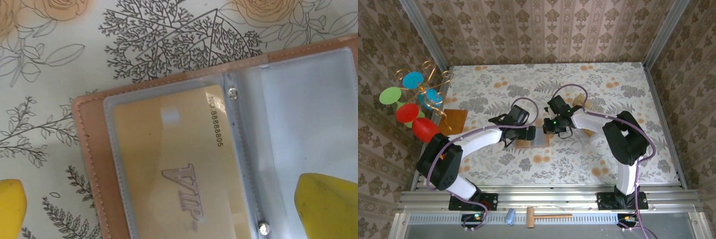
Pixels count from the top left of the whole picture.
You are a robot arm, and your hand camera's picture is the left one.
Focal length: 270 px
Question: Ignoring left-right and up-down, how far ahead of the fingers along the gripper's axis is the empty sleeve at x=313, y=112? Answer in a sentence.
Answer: Depth-wise, along the approach, the empty sleeve at x=313, y=112 lies in front of the fingers by 52 mm.

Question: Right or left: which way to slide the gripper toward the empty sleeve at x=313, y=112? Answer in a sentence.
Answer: Measured against the claw, the empty sleeve at x=313, y=112 lies right.

